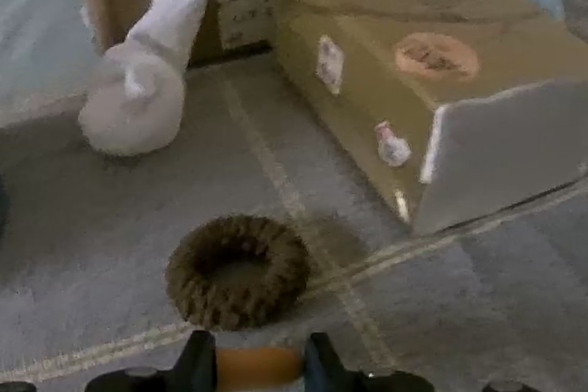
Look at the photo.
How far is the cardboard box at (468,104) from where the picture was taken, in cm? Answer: 17.5 cm
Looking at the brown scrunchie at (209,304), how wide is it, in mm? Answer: 46 mm
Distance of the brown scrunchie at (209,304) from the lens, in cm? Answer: 18.1 cm
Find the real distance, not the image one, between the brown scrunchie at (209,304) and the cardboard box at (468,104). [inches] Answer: 4.0 in
